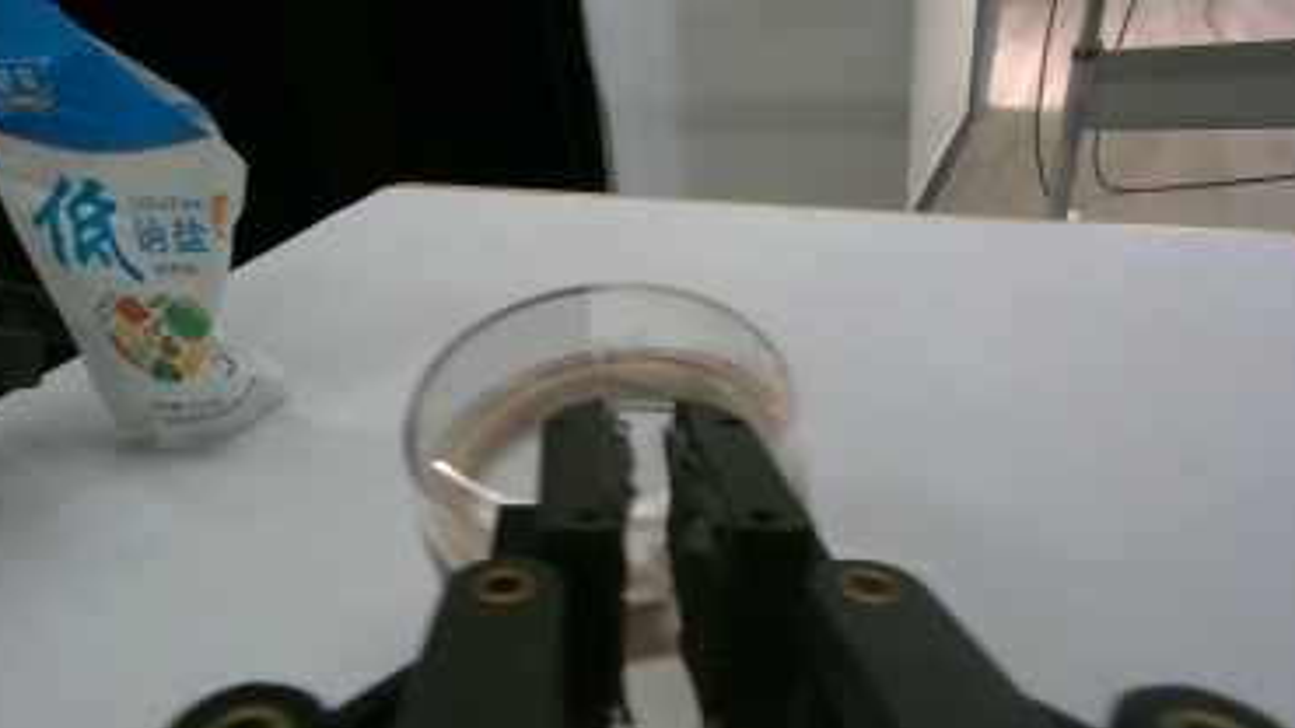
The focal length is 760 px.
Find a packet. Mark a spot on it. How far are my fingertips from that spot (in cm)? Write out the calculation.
Where the fingertips would meet: at (636, 463), depth ≈ 11.2 cm
Packet: at (117, 166), depth ≈ 30.1 cm
Forward = object depth - fingertip depth = 30.1 - 11.2 = 18.9 cm
Right of the fingertips ≈ -19.2 cm
Down from the fingertips ≈ -10.7 cm
Straight-line distance = √(forward² + right² + down²) = √(18.9² + (-19.2)² + (-10.7)²) = 29.0 cm
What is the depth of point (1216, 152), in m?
1.87
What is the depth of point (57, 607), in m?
0.29
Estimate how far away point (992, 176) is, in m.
1.95
